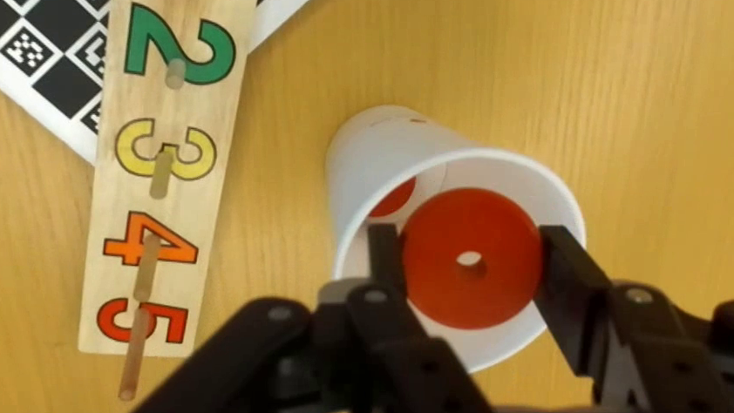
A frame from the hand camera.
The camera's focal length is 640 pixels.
- In terms of distance to the camera, which is greater: the orange-red disc at x=468, y=232 or the point at x=648, y=216? (Use 'can't see it' if it's out of view.)
- the point at x=648, y=216
- Estimate the distance from the camera to the point at x=711, y=252.
- 39.0 centimetres
- camera to the point at x=401, y=41 distance pls
- 29.2 centimetres
